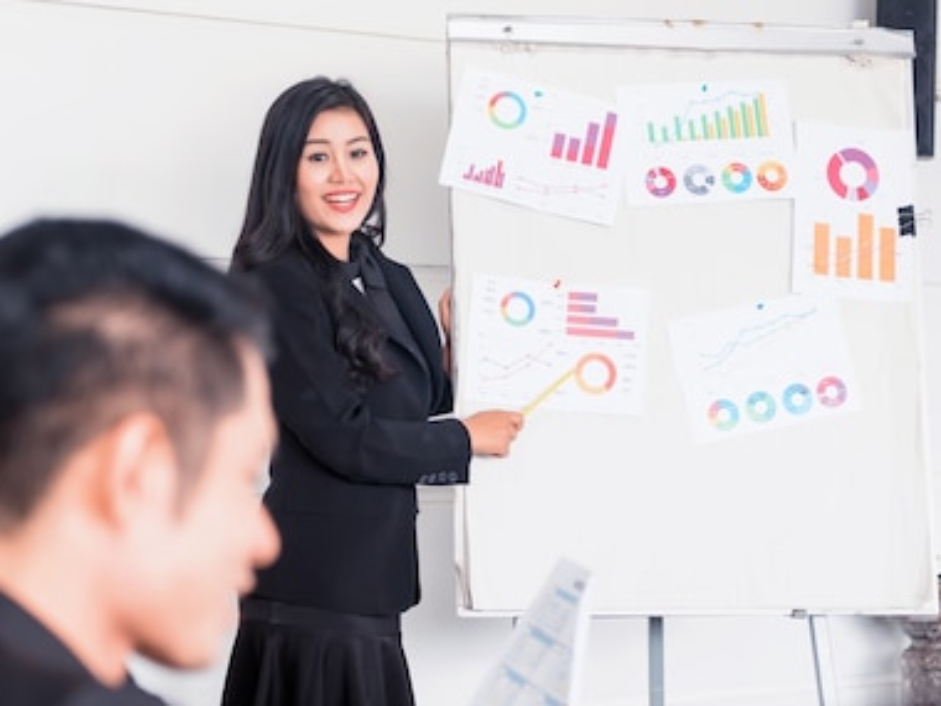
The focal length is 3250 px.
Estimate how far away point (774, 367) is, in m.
5.36
